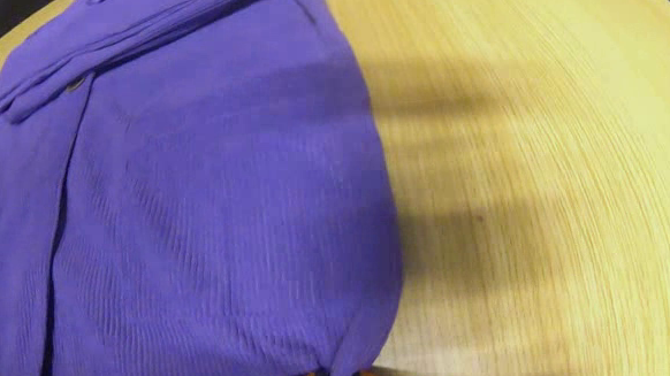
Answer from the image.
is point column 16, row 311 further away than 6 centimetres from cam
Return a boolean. true
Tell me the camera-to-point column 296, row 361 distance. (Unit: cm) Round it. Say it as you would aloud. thirteen centimetres
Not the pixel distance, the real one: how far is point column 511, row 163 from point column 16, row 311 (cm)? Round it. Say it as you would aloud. twenty-nine centimetres
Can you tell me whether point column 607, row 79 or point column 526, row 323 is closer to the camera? point column 526, row 323
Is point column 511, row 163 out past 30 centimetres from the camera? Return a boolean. false
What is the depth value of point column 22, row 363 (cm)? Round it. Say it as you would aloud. thirteen centimetres
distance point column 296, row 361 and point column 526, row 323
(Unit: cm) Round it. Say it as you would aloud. nine centimetres
